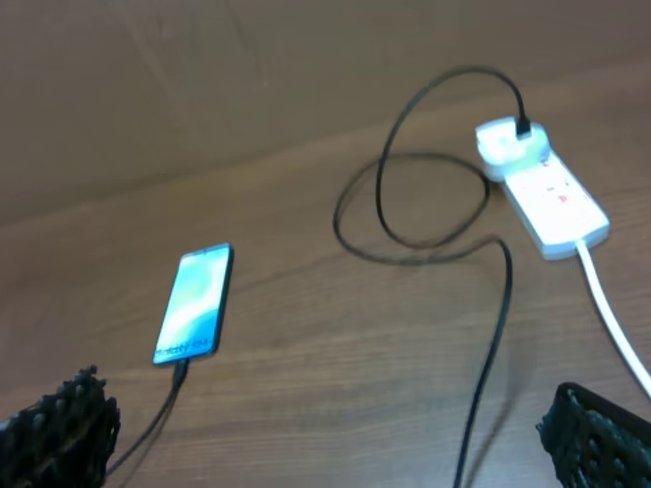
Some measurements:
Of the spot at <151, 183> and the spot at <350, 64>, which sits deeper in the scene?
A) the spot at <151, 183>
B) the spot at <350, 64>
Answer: A
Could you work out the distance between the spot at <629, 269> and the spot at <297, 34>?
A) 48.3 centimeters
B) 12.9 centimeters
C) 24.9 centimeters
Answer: A
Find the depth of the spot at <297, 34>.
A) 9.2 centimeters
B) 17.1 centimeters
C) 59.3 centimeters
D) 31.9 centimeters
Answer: C
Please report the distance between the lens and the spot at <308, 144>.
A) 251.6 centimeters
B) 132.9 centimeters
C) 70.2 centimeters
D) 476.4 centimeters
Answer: C
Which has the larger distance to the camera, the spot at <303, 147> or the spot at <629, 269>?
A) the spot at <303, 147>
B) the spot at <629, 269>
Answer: A
